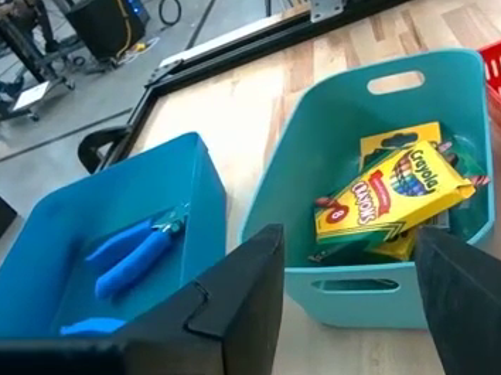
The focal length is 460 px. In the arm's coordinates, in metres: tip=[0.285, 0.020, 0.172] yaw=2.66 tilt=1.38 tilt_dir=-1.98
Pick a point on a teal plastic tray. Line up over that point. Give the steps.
Teal plastic tray: at (365, 297)
Spot straight below the gripper: below the image
Gap right in the image: about -0.022 m
Gap up in the image: about 0.077 m
Image right, in the arm's axes = (cos(yaw), sin(yaw)) = (cos(2.66), sin(2.66)) = (-0.886, 0.463)
Image up, in the arm's axes = (-sin(yaw), cos(yaw)) = (-0.463, -0.886)
Move = gap right * image right + gap up * image up = -0.022 * (-0.886, 0.463) + 0.077 * (-0.463, -0.886) = (-0.016, -0.078) m
New position = tip + move = (0.285, 0.020) + (-0.016, -0.078) = (0.269, -0.058) m
Length of the move = sqrt((-0.016)^2 + (-0.078)^2) = 0.080 m
Already lined up (within 0.02 m)? 0.080 >= 0.02, so no
